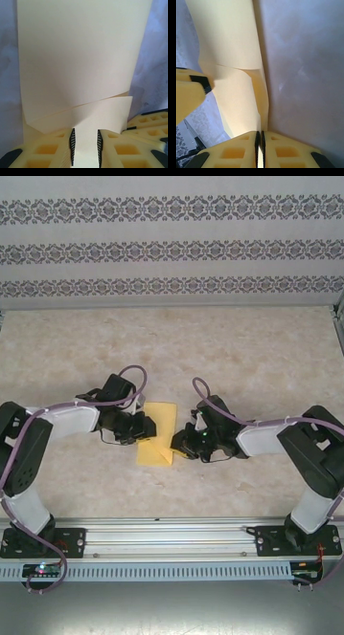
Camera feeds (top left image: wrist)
Looking down the gripper's axis, the fingertips are behind the sheet at pixel [81, 59] by 0.7 in.
Seen from the wrist camera, the sheet at pixel [81, 59] sits off the gripper axis vertically, at 1.9 in up.
